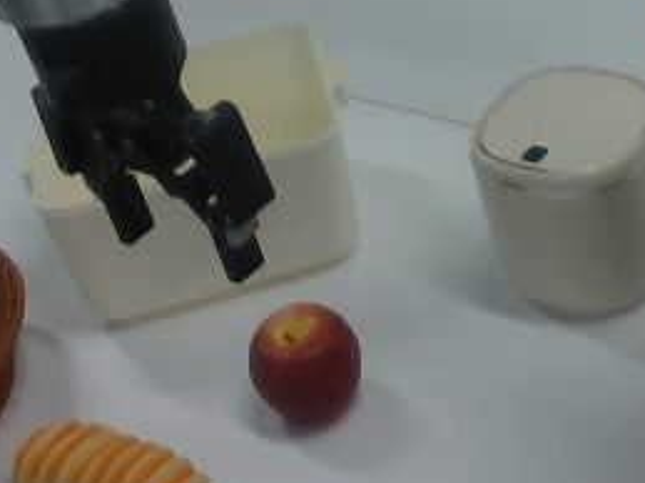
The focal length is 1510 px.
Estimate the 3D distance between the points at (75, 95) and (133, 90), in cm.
2.8
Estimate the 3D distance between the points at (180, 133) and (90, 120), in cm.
6.6
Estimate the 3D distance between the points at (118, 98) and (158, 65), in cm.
2.5
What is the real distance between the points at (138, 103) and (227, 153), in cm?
5.0
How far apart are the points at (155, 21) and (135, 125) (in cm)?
5.9
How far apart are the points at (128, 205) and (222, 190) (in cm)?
12.4
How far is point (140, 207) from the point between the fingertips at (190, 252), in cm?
4.6
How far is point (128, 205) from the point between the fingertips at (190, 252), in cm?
4.8
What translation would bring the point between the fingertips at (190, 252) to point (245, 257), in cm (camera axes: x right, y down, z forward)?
3.3, -0.3, -4.9
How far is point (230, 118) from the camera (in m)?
0.731
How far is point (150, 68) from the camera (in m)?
0.731
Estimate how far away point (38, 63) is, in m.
0.732
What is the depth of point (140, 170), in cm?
78.1
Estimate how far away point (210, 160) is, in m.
0.724
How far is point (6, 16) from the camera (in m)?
0.711
